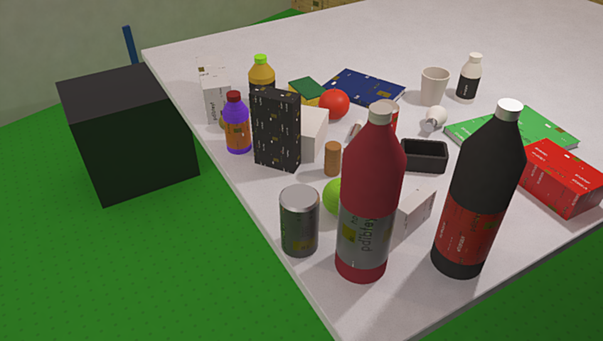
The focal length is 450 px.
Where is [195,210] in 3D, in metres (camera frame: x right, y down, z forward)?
(-0.485, 0.183, 2.034)

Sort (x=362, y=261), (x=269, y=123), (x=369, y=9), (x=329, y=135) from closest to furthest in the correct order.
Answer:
(x=362, y=261) → (x=269, y=123) → (x=329, y=135) → (x=369, y=9)

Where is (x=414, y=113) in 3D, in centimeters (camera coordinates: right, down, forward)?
(28.3, -14.4, 112.0)

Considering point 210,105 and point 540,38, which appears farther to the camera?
point 540,38

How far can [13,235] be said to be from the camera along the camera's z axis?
192.1 centimetres

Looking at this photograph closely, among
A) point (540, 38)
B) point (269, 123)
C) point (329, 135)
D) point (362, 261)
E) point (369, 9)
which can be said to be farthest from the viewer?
point (369, 9)

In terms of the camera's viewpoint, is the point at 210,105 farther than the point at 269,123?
Yes

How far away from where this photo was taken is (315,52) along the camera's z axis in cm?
138.5

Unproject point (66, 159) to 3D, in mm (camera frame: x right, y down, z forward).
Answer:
(-1222, -57, 2320)

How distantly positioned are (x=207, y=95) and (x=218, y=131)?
0.089 metres

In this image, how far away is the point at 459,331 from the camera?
1.577 meters

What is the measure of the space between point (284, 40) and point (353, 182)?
0.962 metres

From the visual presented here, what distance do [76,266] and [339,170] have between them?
136.4 centimetres

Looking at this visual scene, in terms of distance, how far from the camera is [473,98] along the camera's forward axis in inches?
45.02

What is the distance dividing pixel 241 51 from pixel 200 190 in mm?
932

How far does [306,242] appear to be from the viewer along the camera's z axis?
742 millimetres

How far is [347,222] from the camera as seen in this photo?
0.657 meters

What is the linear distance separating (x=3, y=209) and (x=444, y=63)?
1987 millimetres

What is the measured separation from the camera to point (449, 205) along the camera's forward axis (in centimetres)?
67.6

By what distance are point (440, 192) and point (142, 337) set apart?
1.196m

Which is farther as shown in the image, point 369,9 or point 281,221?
point 369,9

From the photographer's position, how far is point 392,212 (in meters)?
0.638

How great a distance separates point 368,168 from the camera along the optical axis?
580mm
